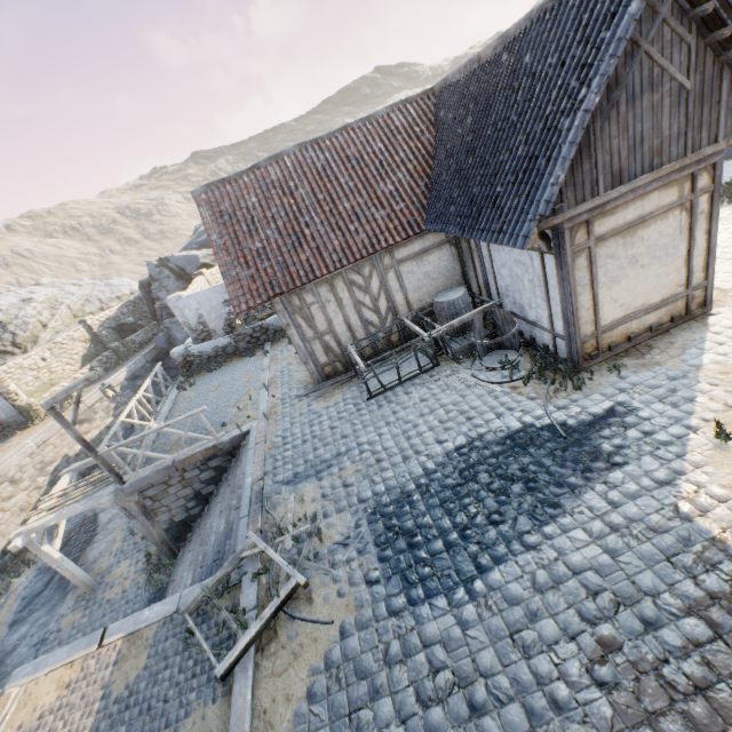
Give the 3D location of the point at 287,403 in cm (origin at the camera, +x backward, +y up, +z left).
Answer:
(-1073, -109, 230)

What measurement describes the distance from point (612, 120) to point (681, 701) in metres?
7.15

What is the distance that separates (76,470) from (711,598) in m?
16.7

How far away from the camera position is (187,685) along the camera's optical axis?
5.02m

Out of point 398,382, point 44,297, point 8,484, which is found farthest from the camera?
point 44,297

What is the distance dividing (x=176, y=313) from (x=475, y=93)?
13469 mm

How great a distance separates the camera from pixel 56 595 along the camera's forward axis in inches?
488

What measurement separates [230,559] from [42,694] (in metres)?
3.30

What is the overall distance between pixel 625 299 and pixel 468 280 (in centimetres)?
428

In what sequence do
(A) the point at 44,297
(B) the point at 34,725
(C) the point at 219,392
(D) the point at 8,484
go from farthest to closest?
(A) the point at 44,297, (D) the point at 8,484, (C) the point at 219,392, (B) the point at 34,725

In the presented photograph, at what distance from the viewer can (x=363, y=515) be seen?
20.7ft

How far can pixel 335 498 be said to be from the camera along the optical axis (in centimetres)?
688

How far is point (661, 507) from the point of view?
4680 mm

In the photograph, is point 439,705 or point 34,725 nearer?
point 439,705

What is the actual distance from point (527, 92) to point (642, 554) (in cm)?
733

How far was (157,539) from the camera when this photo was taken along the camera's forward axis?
1159 centimetres

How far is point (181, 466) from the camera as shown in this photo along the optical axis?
1028cm

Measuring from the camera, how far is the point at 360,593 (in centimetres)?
518

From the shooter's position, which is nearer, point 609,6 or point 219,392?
point 609,6

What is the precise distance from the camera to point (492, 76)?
25.3 ft

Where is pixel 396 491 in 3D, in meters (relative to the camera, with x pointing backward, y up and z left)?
(-6.48, -2.22, -0.54)

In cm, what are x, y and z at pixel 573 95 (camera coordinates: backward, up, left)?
(-527, 389, -299)

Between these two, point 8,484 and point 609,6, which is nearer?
point 609,6
